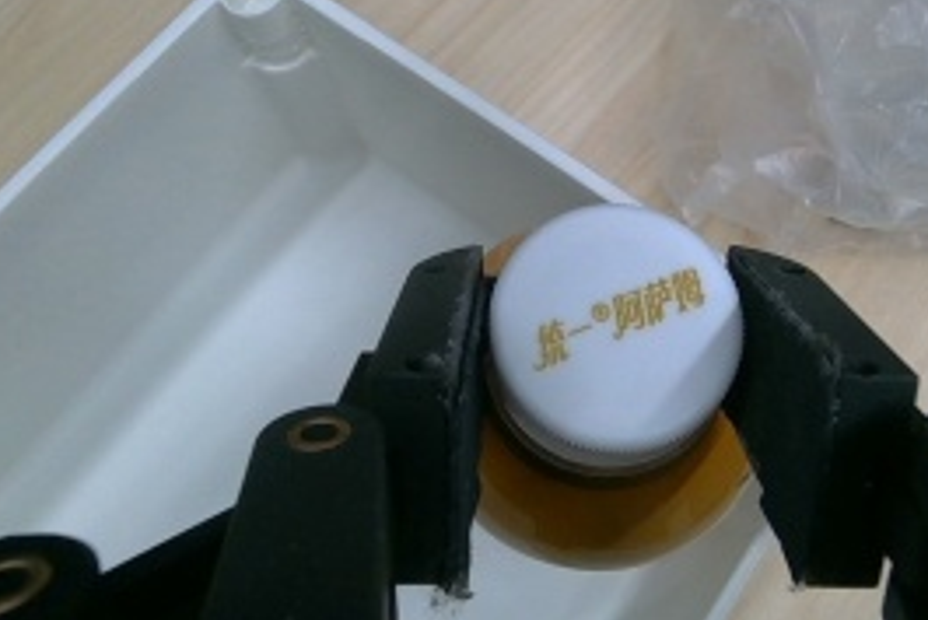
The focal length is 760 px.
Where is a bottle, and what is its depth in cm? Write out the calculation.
Pixel: (614, 471)
Endpoints: (614, 204), (614, 565)
Apparent size = 565 - 204 = 361 px
Physical size ≈ 4.6 cm
Depth = focal length · physical size / apparent size = 760 · 4.6 / 361 = 9.7 cm
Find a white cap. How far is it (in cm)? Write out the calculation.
Pixel: (639, 267)
Endpoints: (616, 208), (616, 471)
Apparent size = 471 - 208 = 263 px
Physical size ≈ 3.1 cm
Depth = focal length · physical size / apparent size = 760 · 3.1 / 263 = 9.0 cm
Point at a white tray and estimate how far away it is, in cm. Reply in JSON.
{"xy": [148, 306], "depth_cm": 25.3}
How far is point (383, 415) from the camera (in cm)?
7.3
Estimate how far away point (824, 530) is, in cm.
7.5
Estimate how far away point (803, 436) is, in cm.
7.7
